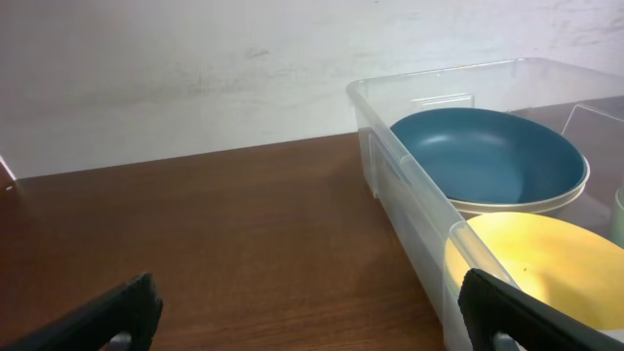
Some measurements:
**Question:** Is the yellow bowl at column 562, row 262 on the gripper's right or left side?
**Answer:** Right

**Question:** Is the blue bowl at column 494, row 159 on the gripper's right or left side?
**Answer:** Right

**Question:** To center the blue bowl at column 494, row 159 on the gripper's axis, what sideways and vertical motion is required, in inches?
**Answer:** 9.3 in right; 3.4 in down

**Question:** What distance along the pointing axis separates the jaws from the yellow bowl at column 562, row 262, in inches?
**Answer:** 4.8 in

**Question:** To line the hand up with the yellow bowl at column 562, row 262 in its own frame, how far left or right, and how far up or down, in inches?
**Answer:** 7.8 in right; 3.9 in down

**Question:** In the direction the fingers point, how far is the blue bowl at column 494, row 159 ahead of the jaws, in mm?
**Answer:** 305 mm

